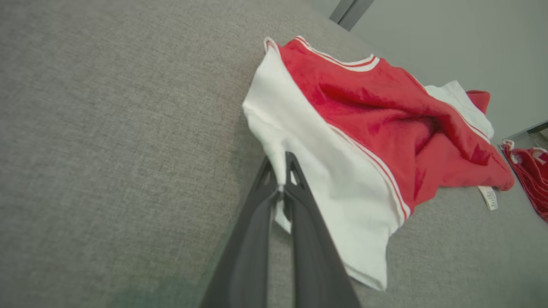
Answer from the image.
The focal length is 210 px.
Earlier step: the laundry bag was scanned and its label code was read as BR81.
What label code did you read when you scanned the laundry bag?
The laundry bag's label code was BR81.
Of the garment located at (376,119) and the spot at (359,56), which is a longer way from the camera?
the spot at (359,56)
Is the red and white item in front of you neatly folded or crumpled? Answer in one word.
Crumpled
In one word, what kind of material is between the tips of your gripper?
Fabric
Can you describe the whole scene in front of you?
A red and white piece of clothing with striped trim lies on a plain grey surface, and my dark gripper is at its white edge. Part of another red item with white trim shows at the right edge of the view.
